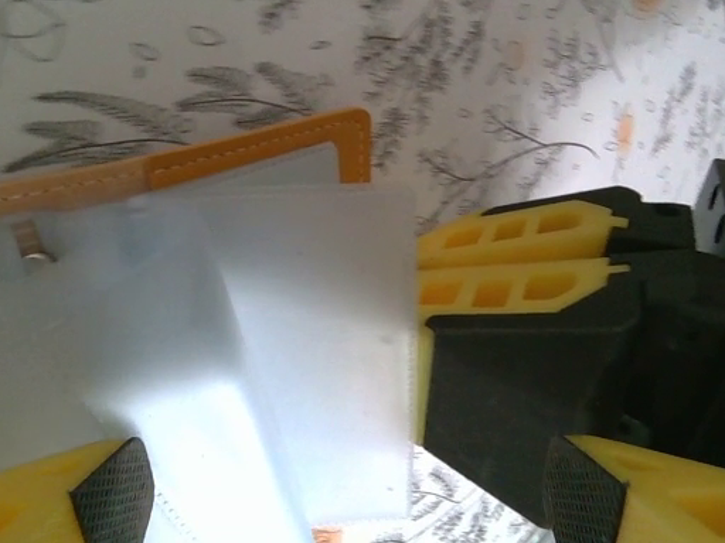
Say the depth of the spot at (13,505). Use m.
0.068
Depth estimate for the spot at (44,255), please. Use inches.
3.7
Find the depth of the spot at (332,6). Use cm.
12.7
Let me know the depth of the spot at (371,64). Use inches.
5.5
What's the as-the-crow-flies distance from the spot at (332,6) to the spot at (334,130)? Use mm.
29
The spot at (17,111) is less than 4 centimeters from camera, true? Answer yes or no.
no
